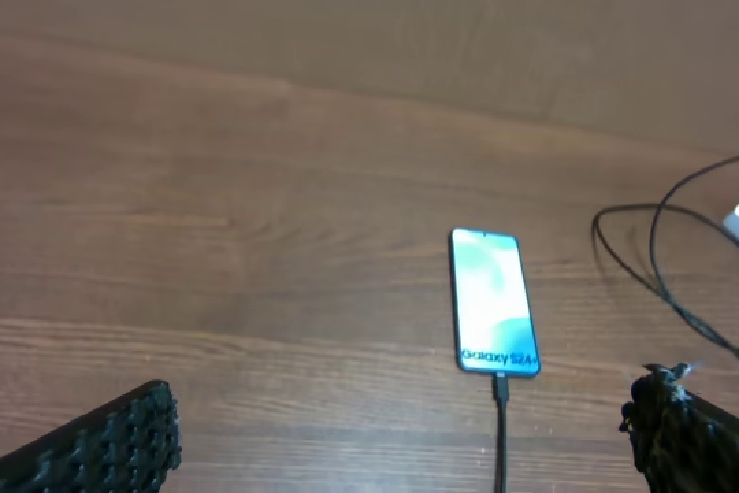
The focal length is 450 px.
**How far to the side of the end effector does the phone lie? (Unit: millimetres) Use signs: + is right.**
+97

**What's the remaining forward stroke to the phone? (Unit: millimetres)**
291

